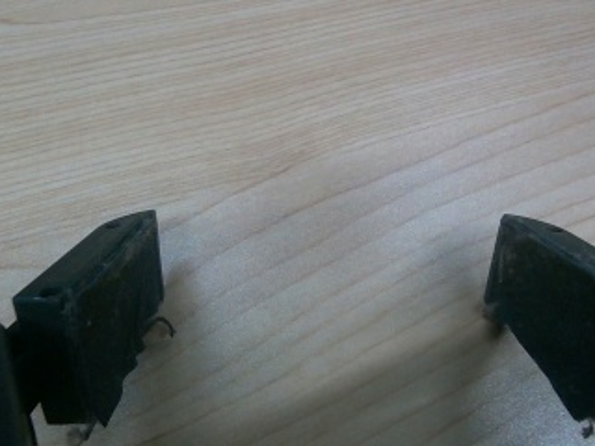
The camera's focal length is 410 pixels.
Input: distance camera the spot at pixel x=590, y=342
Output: About 0.069 m.
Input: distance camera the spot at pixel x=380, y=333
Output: About 0.104 m.
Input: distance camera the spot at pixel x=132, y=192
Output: About 0.117 m.
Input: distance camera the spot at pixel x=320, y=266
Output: About 0.110 m.
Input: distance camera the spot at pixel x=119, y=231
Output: About 0.079 m.
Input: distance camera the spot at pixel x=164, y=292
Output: About 0.106 m.
